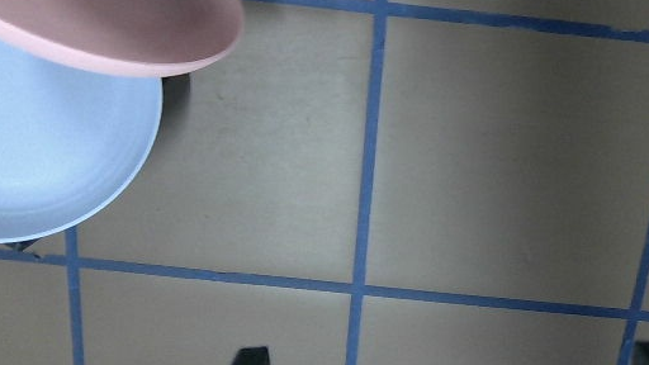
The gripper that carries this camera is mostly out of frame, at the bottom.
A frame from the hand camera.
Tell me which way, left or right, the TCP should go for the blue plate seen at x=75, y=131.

Left

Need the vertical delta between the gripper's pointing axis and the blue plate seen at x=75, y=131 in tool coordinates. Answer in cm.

3.6 cm up

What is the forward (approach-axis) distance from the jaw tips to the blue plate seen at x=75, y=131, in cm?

28.1 cm

